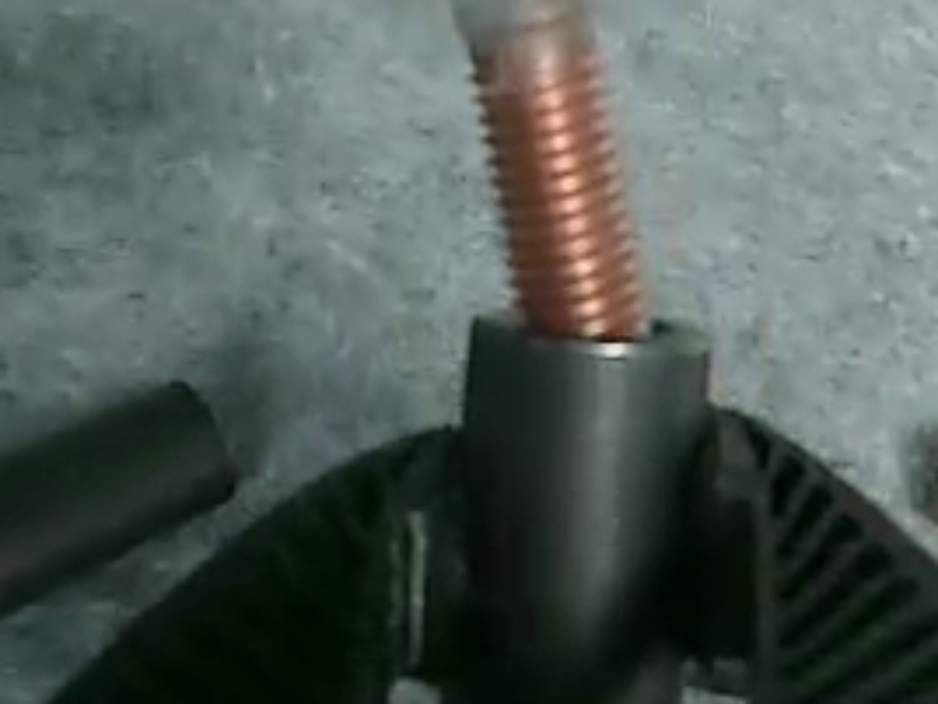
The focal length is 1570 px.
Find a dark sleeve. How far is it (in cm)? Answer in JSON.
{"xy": [75, 495], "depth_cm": 19.4}
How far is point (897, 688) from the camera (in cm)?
9.5
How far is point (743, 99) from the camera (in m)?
0.30
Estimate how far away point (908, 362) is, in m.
0.27
